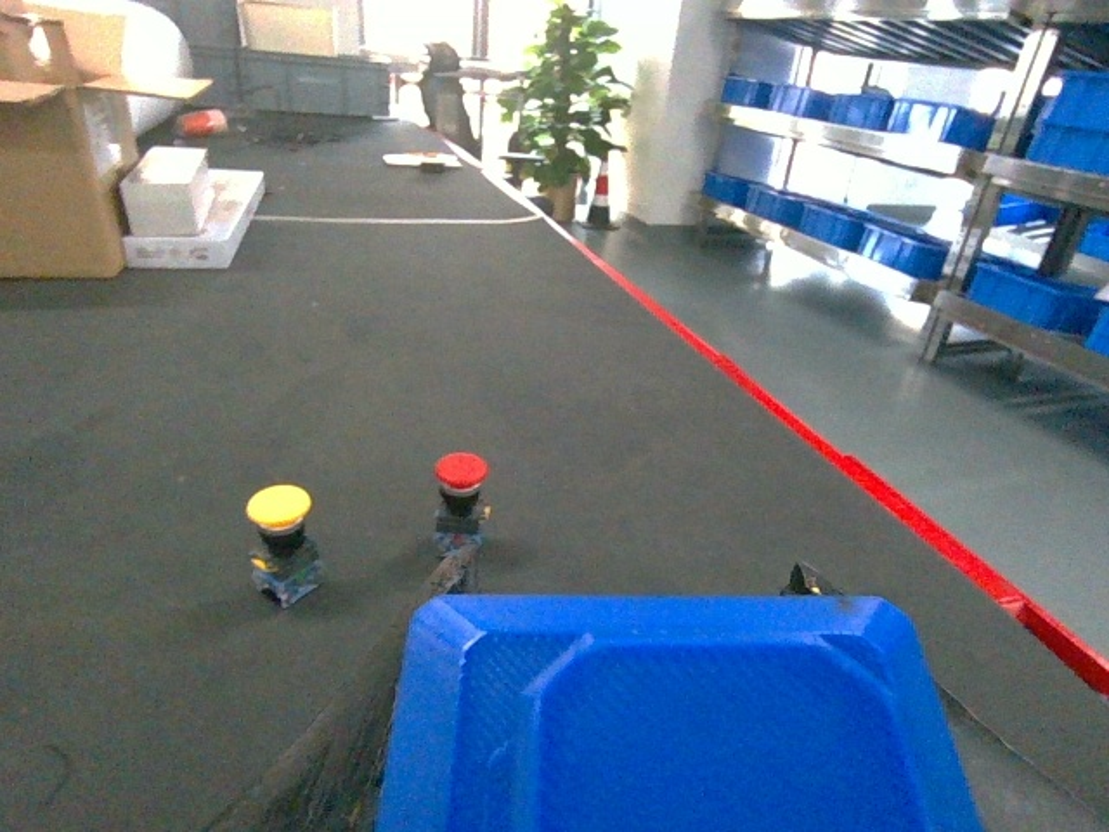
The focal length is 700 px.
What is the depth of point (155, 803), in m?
0.361
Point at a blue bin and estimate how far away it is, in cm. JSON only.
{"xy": [567, 715], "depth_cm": 6.1}
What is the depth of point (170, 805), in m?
0.361
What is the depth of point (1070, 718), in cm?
47.3
